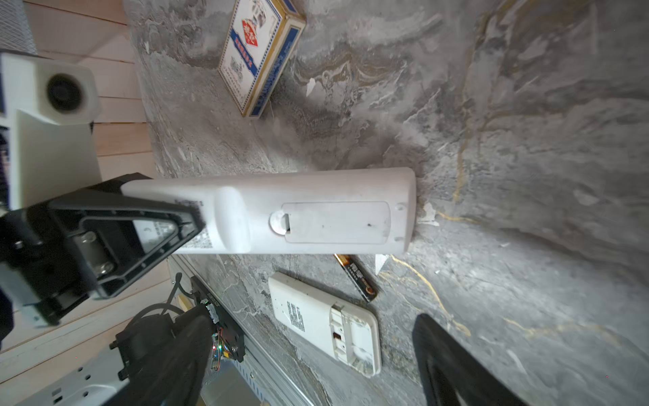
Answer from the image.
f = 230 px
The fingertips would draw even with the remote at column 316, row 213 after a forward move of five centimetres.
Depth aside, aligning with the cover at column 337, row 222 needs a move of two centimetres right and two centimetres up.
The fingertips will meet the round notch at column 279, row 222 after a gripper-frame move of two centimetres left, two centimetres up and five centimetres forward.
